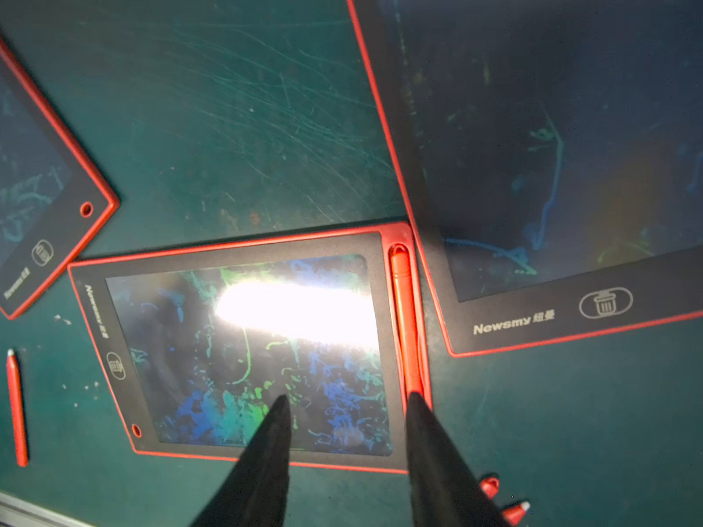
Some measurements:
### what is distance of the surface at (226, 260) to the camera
6.7in.

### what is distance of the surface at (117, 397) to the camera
8.5in.

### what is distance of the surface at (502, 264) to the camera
5.7in.

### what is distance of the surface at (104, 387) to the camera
8.6in.

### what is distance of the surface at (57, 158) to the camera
6.6in.

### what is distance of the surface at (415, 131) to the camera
5.3in.

